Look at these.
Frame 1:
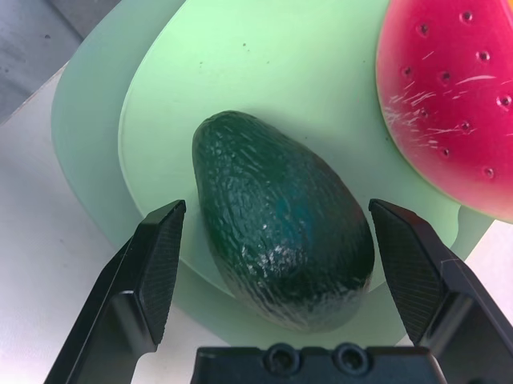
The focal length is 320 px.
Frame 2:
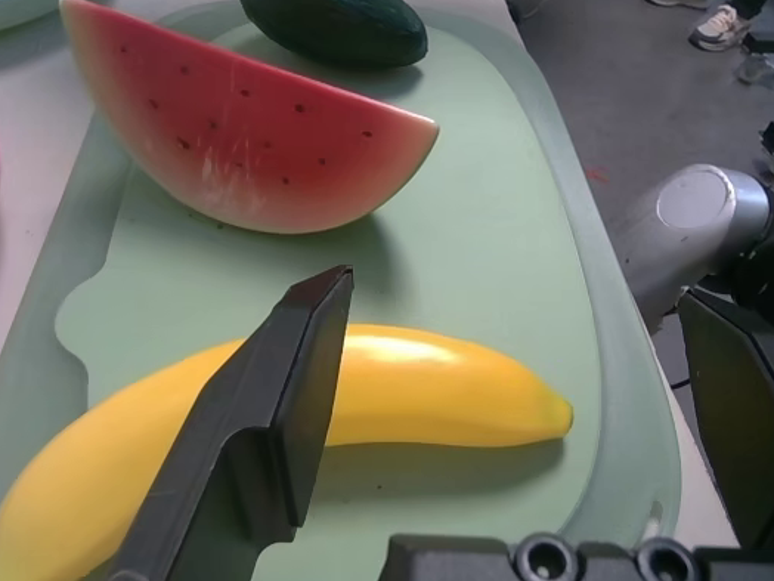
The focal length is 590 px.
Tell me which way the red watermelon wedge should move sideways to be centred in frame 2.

right

